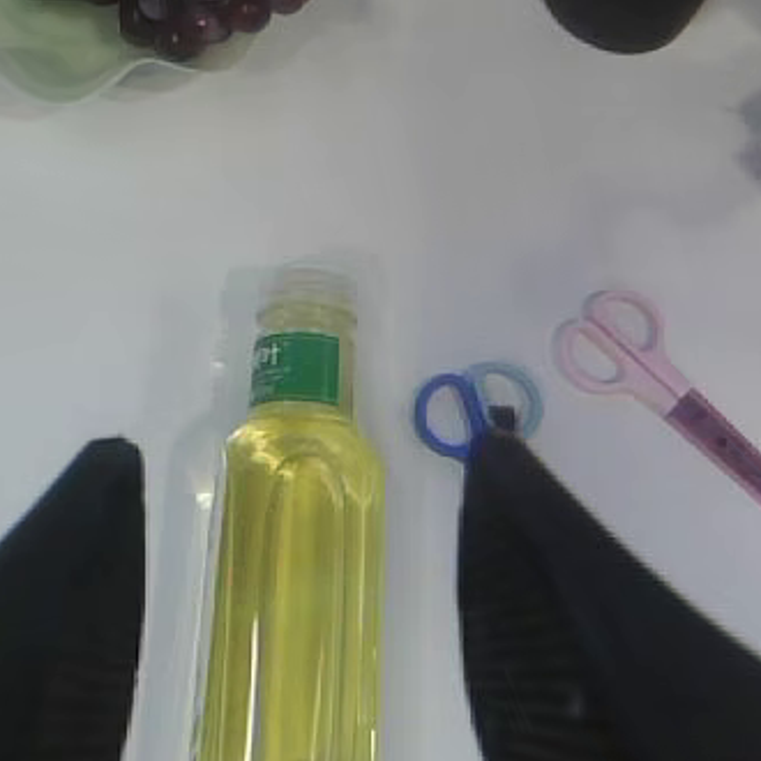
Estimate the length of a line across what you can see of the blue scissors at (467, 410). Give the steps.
True span ≈ 5.5 cm
Opposite edges: (416, 430), (535, 386)
Span in the image = √((535 - 416)² + (430 - 386)²) = 127 px
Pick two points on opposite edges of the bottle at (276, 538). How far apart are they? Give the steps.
True span ≈ 6.0 cm
Opposite edges: (218, 535), (381, 544)
Span in the image = √((381 - 218)² + (544 - 535)²) = 163 px
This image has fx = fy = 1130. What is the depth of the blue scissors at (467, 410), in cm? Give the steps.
Distance from the camera = focal length · true span / span in the image = 1130 · 5.5 / 127 = 48.9 cm
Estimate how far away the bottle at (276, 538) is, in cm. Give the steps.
Distance from the camera = focal length · true span / span in the image = 1130 · 6.0 / 163 = 41.6 cm
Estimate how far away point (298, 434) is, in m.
0.411
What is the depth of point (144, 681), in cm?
41.8
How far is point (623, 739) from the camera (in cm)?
7.1
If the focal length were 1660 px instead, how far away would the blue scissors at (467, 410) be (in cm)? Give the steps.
Distance from the camera = focal length · true span / span in the image = 1660 · 5.5 / 127 = 71.9 cm
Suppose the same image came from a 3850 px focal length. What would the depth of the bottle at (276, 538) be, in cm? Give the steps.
Distance from the camera = focal length · true span / span in the image = 3850 · 6.0 / 163 = 141.7 cm
